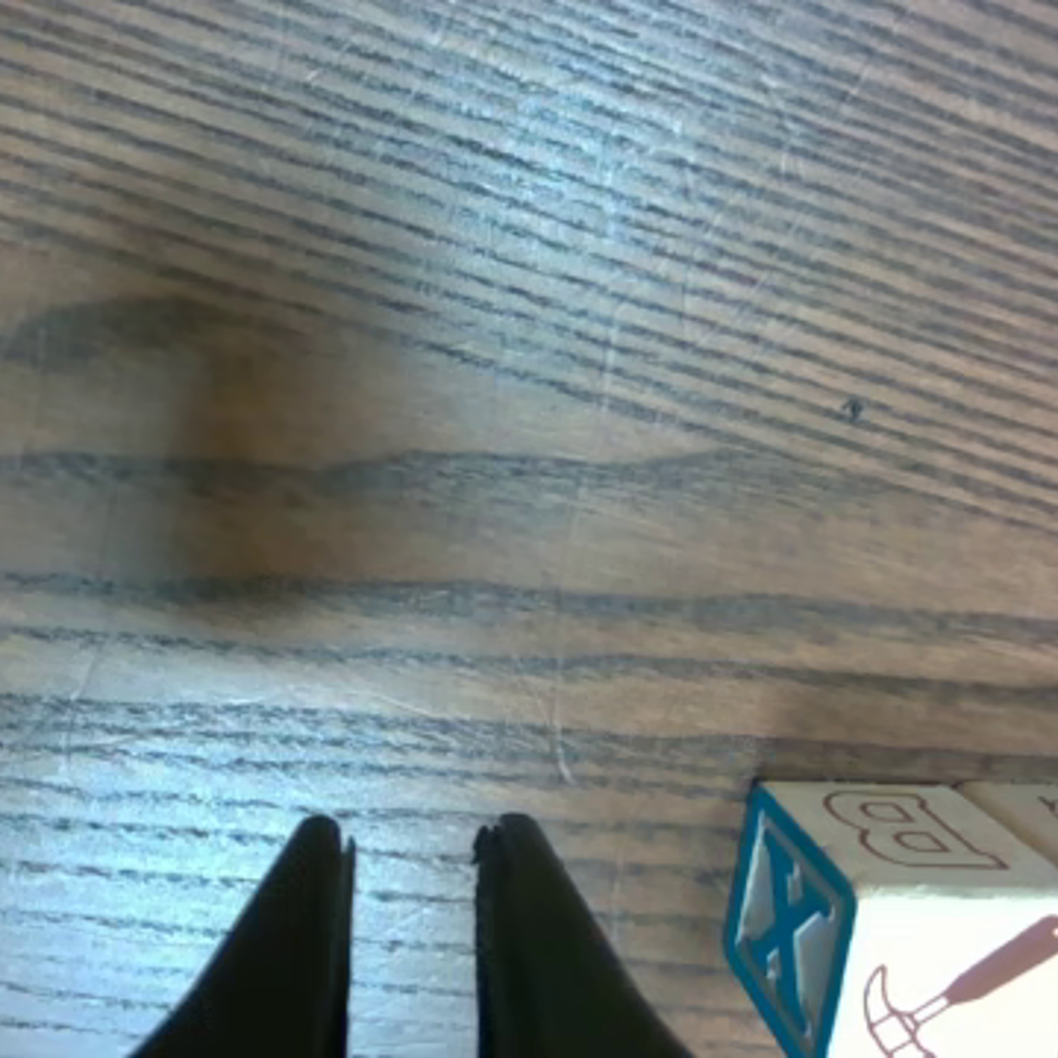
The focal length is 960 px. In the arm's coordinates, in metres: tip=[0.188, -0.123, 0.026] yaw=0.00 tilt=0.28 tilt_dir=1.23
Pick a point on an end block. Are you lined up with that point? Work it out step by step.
End block: pixel (903, 927)
Spot straight below the gripper: (369, 724)
Offset right in the image ≈ 0.061 m
Offset up in the image ≈ -0.015 m
Image right, in the arm's axes = (cos(yaw), sin(yaw)) = (cos(0.00), sin(0.00)) = (1.000, 0.000)
Image up, in the arm's axes = (-sin(yaw), cos(yaw)) = (0.000, 1.000)
Move = offset right × image right + offset up × image up = 0.061 × (1.000, 0.000) + (-0.015) × (0.000, 1.000) = (0.061, -0.015) m
Target = tip + move = (0.188, -0.123) + (0.061, -0.015) = (0.249, -0.138) m
Distance to move = √(0.061² + (-0.015)²) = 0.063 m
Lined up (within 0.02 m)? 0.063 ≥ 0.02, so no
